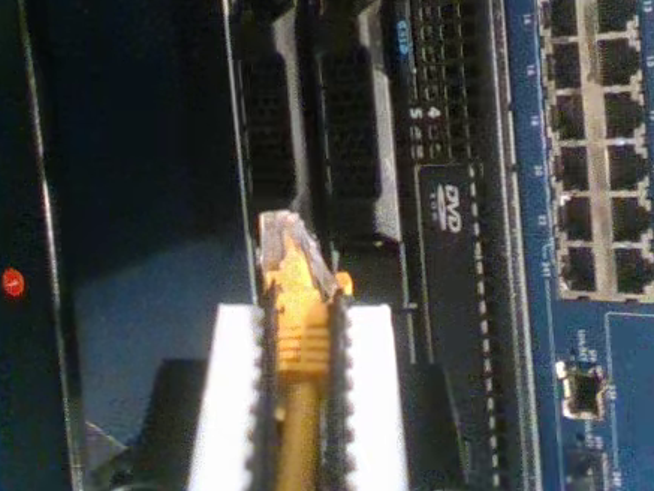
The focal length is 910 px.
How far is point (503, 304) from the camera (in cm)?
25.3
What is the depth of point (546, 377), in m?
0.26
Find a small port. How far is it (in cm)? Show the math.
Position in the image: (581, 385)
Edges: (580, 366), (580, 418)
Size in pixels = 418 - 366 = 52 px
True size ≈ 1.5 cm
Depth = focal length × true size / size in pixels = 910 × 1.5 / 52 = 26.2 cm
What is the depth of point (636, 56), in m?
0.24
